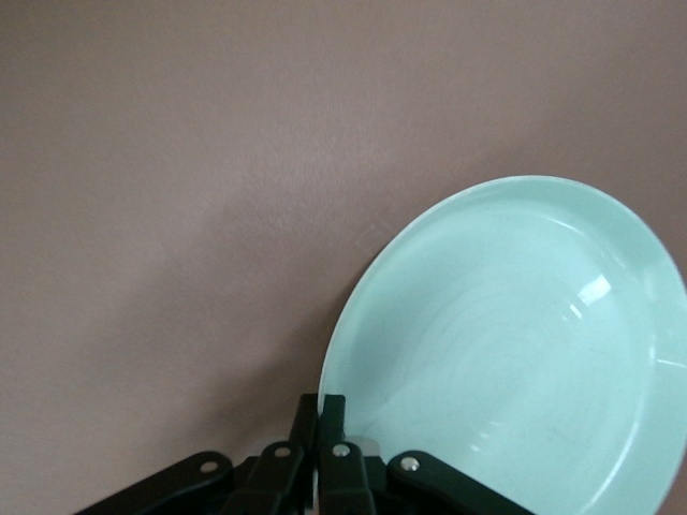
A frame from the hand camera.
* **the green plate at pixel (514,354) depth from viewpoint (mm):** 191
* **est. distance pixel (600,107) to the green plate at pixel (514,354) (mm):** 125
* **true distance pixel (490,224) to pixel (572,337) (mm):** 71
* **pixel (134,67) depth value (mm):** 173
